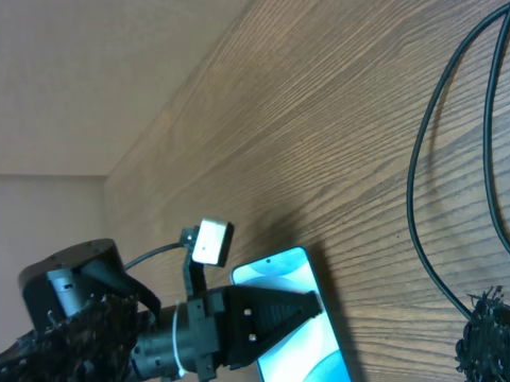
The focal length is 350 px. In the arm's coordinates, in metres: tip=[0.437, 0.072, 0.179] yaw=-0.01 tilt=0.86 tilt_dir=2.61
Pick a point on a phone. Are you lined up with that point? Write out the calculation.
Phone: pixel (304, 360)
Going straight down, the gripper lands at: (507, 235)
Gap right in the picture ≈ -0.149 m
Gap up in the picture ≈ -0.126 m
Picture right, in the arm's axes = (cos(yaw), sin(yaw)) = (cos(-0.01), sin(-0.01)) = (1.000, -0.010)
Picture up, in the arm's axes = (-sin(yaw), cos(yaw)) = (0.010, 1.000)
Move = gap right × picture right + gap up × picture up = -0.149 × (1.000, -0.010) + (-0.126) × (0.010, 1.000) = (-0.150, -0.125) m
Target = tip + move = (0.437, 0.072) + (-0.150, -0.125) = (0.287, -0.053) m
Distance to move = √((-0.150)² + (-0.125)²) = 0.195 m
Lined up (within 0.02 m)? 0.195 ≥ 0.02, so no
